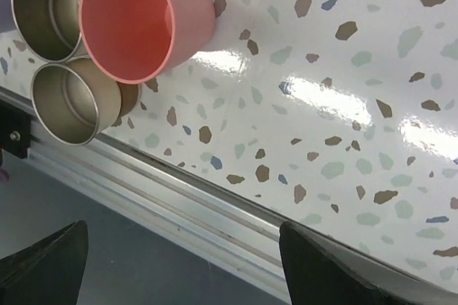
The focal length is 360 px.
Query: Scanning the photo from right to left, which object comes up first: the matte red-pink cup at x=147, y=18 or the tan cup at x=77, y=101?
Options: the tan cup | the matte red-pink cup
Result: the matte red-pink cup
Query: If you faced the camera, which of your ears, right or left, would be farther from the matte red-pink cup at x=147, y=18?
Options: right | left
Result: left
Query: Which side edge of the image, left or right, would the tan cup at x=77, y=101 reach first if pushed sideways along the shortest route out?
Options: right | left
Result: left
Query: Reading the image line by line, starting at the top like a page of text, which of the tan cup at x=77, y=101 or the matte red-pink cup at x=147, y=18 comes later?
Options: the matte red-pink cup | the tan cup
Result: the tan cup
